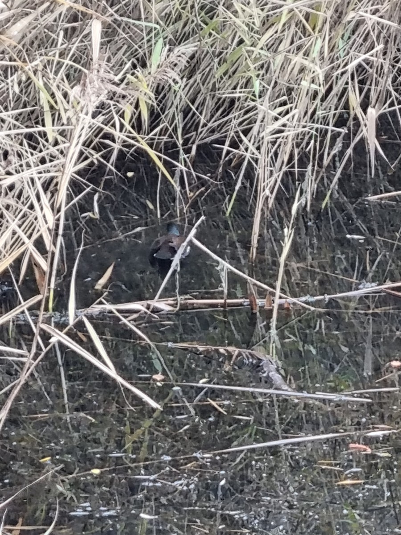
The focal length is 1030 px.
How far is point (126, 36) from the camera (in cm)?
553.6
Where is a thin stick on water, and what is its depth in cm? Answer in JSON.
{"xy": [247, 276], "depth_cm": 508.4}
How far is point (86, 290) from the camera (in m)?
5.084
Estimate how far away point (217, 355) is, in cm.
464.1
